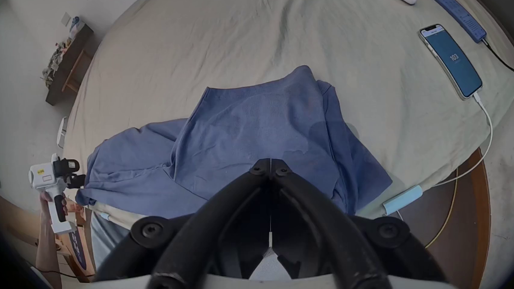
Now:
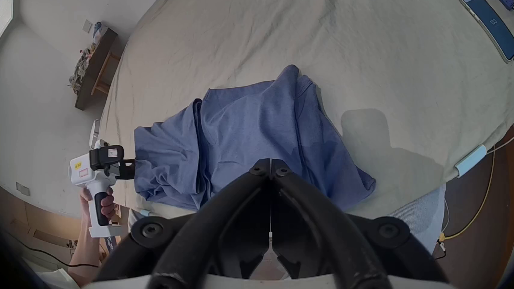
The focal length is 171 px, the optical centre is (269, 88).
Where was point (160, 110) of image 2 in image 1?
[122, 120]
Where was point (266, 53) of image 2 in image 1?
[215, 79]
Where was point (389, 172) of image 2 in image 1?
hidden
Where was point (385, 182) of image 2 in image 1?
hidden
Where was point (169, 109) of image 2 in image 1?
[130, 120]
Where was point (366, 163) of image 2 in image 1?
hidden
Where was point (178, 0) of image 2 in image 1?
[152, 7]
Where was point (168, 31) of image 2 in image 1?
[138, 40]
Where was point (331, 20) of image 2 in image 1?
[276, 52]
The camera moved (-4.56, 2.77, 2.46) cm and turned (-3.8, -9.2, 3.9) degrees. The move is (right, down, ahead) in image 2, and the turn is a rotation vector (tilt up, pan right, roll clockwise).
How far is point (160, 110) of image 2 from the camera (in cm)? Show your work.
Same point in image 1: (122, 120)
Lens distortion: too large to triangulate
Depth ≈ 37.6 cm
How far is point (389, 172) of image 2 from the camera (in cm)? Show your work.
Same point in image 1: hidden, so can't triangulate
Depth ≈ 13.6 cm
